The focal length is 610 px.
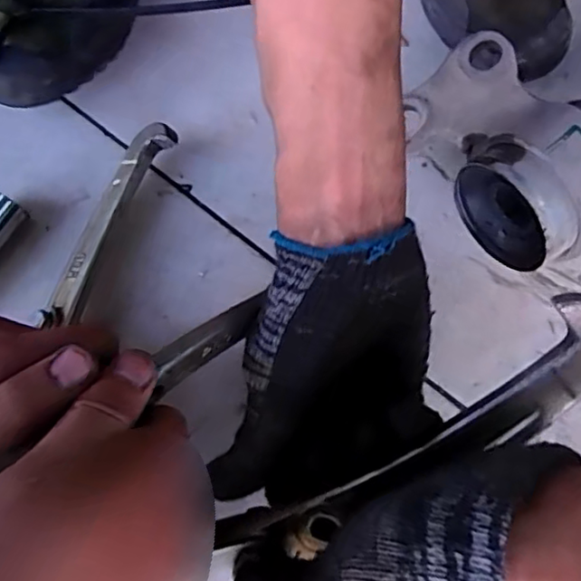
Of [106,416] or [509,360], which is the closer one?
[106,416]

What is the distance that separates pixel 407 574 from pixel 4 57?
36.2cm

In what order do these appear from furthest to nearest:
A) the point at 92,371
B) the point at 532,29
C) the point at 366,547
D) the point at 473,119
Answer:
the point at 532,29 > the point at 473,119 > the point at 92,371 > the point at 366,547

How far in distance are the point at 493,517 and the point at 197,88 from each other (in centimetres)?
34.2

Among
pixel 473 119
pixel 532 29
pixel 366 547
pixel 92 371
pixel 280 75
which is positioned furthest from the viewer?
pixel 532 29

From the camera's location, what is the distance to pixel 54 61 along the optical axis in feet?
1.240

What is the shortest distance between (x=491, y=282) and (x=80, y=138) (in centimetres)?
29.5

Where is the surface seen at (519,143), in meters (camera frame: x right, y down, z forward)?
(0.124, -0.080, 0.323)

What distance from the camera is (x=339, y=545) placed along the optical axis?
0.736 ft

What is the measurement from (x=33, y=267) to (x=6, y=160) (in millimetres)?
88

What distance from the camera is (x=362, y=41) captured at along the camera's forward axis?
0.254m

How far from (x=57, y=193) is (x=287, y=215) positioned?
0.208m

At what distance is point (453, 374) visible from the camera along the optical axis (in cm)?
37.7

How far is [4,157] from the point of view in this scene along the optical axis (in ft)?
1.359

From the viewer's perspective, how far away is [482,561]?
0.621 feet

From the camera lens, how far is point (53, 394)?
0.760ft

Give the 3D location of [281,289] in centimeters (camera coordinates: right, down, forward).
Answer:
(-0.4, -0.2, 27.3)

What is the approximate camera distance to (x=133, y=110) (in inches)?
16.62

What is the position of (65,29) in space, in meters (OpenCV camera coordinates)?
(-0.147, -0.170, 0.373)

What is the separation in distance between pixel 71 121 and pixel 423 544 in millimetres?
356

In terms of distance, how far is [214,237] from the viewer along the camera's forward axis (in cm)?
39.9

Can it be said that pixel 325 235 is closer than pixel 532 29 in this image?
Yes

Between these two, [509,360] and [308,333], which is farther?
[509,360]
